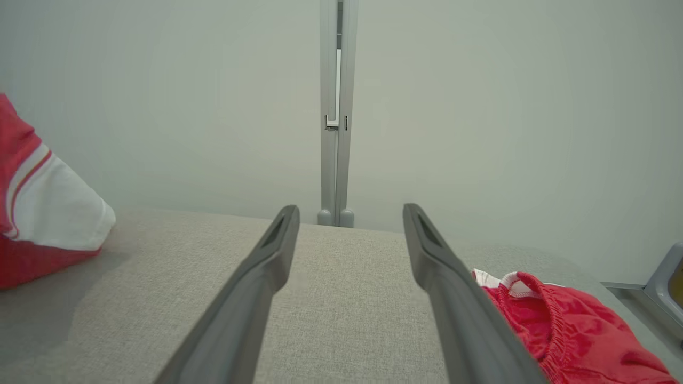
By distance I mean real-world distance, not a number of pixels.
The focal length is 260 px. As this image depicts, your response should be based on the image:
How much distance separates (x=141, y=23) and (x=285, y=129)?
1.223 feet

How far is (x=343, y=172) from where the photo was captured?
648mm

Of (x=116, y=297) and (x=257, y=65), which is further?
(x=257, y=65)

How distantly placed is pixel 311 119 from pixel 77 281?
0.472m

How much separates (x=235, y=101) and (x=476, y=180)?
59.0cm

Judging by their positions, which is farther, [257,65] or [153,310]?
[257,65]

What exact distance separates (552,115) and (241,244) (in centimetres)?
65.0

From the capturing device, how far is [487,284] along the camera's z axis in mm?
289

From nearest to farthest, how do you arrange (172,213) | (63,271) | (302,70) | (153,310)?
(153,310), (63,271), (172,213), (302,70)

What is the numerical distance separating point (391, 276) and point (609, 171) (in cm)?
63.4

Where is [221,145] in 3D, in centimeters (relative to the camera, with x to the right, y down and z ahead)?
(-29.3, -11.1, 63.7)

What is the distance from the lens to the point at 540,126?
0.551 m

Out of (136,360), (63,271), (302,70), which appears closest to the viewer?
(136,360)

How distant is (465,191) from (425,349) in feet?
1.596

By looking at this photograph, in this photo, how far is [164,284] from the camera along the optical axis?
0.275 meters

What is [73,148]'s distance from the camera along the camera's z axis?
0.667m

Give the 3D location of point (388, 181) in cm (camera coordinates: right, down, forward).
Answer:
(11.7, -2.2, 64.6)

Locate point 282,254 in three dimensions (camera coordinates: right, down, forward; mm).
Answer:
(-19, 20, 83)

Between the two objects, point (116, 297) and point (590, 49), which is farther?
point (590, 49)

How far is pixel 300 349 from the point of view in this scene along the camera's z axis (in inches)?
8.66

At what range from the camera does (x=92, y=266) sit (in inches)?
11.46

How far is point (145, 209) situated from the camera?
0.427m

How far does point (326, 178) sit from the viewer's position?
25.80 inches
